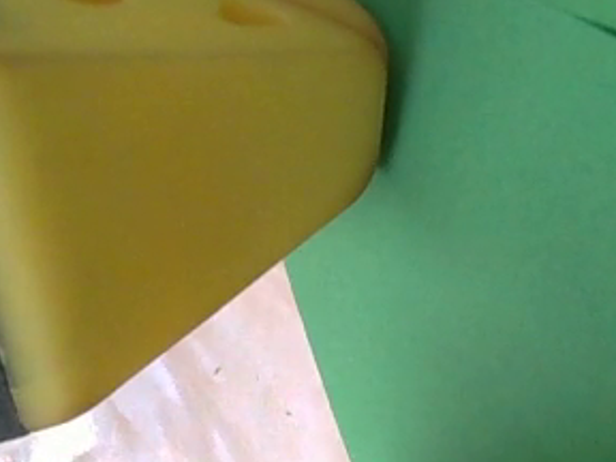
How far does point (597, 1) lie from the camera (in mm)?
61

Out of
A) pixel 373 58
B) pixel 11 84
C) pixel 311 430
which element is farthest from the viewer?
pixel 311 430

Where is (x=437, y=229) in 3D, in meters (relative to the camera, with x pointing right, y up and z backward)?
(0.012, 0.000, -0.078)

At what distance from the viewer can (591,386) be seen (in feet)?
0.222

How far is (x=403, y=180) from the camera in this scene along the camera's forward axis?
0.081 metres

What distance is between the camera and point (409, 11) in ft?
0.248

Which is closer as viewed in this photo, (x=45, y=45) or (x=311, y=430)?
(x=45, y=45)

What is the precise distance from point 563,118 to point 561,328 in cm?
1.8

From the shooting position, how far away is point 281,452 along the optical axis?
11.1cm

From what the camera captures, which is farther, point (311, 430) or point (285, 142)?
point (311, 430)

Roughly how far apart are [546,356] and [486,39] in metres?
0.027

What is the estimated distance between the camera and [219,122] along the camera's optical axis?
6.3cm

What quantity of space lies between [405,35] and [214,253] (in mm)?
26

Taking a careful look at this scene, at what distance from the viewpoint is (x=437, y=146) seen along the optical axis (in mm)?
76

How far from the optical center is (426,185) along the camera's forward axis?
0.258 ft

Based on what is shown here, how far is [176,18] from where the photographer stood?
6.3cm

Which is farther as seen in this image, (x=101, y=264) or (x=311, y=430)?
(x=311, y=430)

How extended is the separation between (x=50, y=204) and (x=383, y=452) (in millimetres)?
50

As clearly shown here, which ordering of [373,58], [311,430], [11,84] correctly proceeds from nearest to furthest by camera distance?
[11,84] → [373,58] → [311,430]

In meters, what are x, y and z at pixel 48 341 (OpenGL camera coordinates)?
(-0.019, -0.008, -0.063)

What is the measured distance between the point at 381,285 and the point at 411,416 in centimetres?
1.4

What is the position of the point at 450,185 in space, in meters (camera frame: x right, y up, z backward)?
(0.013, 0.004, -0.076)
